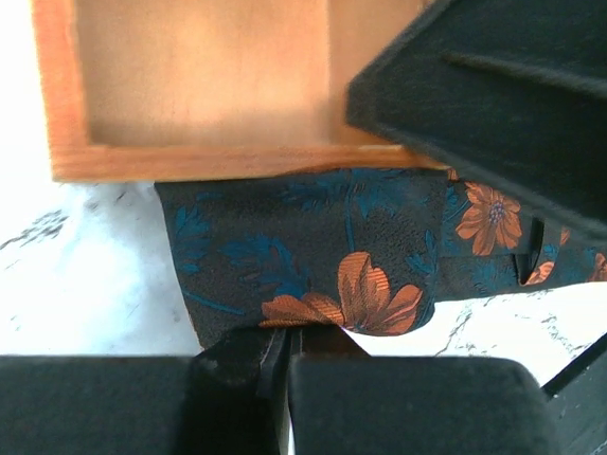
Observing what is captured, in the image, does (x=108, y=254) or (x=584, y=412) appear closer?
(x=108, y=254)

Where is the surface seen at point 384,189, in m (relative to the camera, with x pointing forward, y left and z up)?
(0.116, -0.023, 0.011)

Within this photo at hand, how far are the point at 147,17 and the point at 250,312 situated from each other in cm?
8.8

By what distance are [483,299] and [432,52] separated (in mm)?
145

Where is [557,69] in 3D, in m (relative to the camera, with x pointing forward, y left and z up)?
(0.079, -0.049, 0.031)

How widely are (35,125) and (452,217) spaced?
0.482 feet

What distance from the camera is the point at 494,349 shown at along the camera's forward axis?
0.21 m

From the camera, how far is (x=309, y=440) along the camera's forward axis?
0.03m

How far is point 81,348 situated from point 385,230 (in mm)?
95

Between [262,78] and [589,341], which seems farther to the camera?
[589,341]

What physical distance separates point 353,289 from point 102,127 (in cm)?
8.2

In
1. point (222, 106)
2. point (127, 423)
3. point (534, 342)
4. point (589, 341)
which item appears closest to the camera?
point (127, 423)

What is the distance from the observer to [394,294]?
11.6 cm

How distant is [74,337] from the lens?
121 millimetres

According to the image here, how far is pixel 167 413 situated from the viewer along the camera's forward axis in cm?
3.3

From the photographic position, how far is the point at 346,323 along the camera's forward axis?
112mm

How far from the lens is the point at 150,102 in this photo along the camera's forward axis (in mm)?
121

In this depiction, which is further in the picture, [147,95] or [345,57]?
[345,57]

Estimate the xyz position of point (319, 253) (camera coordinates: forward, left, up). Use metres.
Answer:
(0.108, -0.004, -0.007)

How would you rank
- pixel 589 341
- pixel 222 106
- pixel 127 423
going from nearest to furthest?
1. pixel 127 423
2. pixel 222 106
3. pixel 589 341

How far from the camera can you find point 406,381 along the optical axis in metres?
0.03

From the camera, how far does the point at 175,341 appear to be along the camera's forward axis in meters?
0.14

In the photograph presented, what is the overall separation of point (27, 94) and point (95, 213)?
3.5 centimetres
